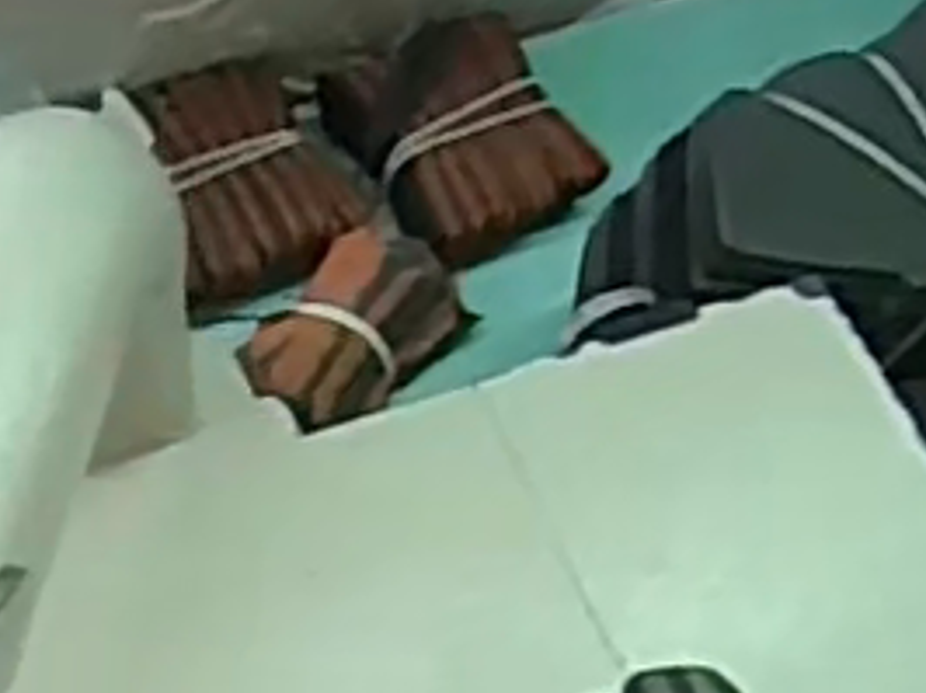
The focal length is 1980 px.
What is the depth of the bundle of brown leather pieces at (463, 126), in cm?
63.2
